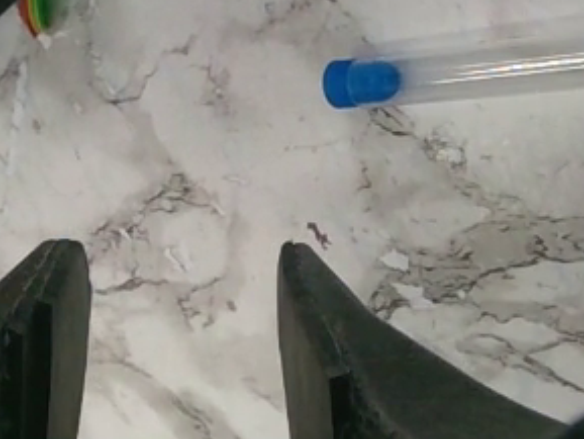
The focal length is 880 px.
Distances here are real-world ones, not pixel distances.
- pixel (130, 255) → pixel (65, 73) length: 3in
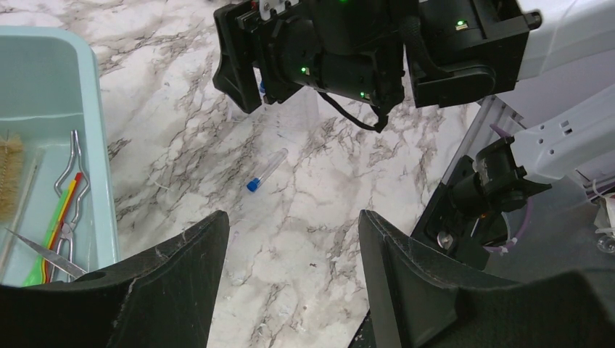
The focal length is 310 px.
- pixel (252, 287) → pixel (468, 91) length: 12in
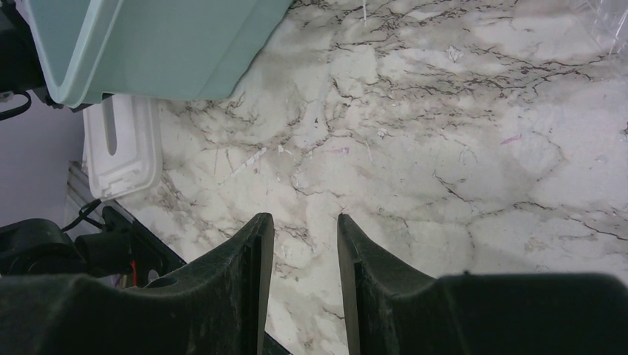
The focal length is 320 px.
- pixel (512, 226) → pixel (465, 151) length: 2in
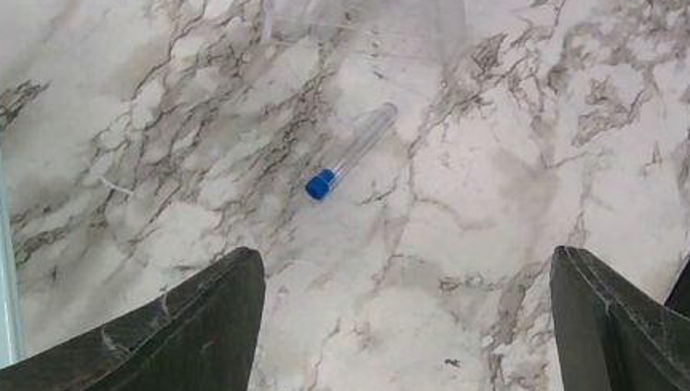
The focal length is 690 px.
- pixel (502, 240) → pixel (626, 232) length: 4in
